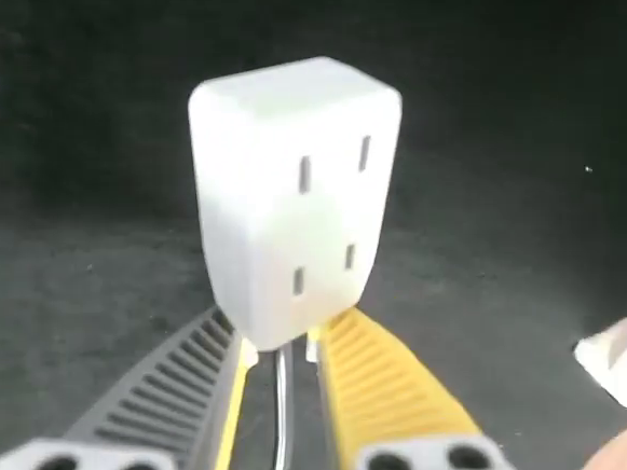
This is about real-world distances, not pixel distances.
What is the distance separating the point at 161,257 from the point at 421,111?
0.082 m

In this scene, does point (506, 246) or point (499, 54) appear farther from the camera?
point (506, 246)

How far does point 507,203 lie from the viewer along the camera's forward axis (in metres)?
0.165

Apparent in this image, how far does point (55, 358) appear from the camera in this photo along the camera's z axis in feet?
0.459

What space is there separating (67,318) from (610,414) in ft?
0.889

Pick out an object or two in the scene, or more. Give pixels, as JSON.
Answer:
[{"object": "white outlet block", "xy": [291, 185]}]

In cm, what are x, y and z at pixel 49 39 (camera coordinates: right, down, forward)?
(-5.5, -4.1, 9.9)

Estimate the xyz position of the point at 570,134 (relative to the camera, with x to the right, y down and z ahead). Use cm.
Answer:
(8.1, -3.2, 15.8)

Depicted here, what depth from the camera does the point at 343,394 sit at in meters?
0.095

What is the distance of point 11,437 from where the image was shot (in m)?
0.150

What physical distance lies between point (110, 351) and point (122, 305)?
17mm

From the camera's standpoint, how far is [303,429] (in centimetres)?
19.2

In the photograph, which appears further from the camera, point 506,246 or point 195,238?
point 506,246

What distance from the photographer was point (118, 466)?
0.070 meters

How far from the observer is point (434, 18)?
0.405ft

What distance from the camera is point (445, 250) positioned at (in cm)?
16.7

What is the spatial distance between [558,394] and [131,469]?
0.737 ft

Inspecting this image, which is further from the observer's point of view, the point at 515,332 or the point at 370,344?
the point at 515,332
